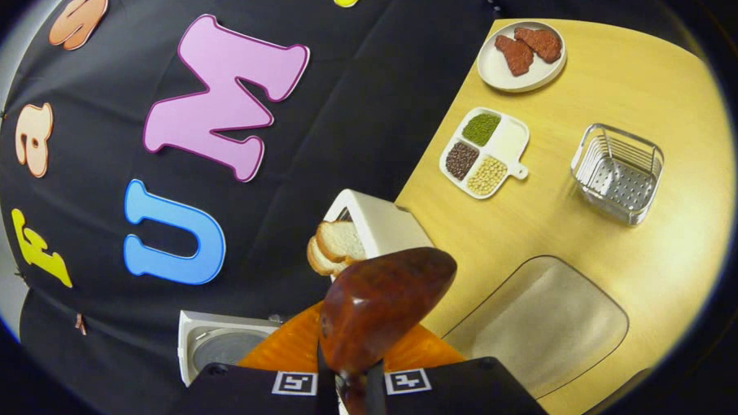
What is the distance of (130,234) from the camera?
0.47 meters

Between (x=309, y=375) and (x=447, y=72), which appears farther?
(x=447, y=72)

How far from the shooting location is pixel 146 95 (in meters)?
0.36

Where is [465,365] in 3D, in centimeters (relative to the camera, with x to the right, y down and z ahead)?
(3.5, 6.3, 7.1)

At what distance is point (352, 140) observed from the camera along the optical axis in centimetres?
59.5

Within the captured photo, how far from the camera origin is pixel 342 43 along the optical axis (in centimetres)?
47.4

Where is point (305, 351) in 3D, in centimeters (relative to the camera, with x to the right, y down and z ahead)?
(-2.4, 6.7, 8.9)

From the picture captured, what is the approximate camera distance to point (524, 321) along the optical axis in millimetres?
277

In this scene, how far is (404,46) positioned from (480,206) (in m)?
0.47

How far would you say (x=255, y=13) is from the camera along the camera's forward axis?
36.8 cm

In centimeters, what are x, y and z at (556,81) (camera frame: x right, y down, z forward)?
(32.9, -23.0, 30.8)

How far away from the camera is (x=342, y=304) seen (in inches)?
3.06

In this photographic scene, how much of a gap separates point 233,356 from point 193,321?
113mm

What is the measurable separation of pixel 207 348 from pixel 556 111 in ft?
2.42

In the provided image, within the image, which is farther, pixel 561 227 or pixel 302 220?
pixel 302 220

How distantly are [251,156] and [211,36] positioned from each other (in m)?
0.34

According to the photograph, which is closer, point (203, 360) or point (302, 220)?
point (203, 360)

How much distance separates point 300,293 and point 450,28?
987 mm

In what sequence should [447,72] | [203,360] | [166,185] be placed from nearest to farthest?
[203,360]
[166,185]
[447,72]

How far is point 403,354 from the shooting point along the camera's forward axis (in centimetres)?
8.9

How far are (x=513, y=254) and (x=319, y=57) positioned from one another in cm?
56.7

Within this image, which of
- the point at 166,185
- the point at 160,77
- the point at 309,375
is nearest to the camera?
the point at 309,375

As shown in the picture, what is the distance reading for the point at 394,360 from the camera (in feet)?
0.28
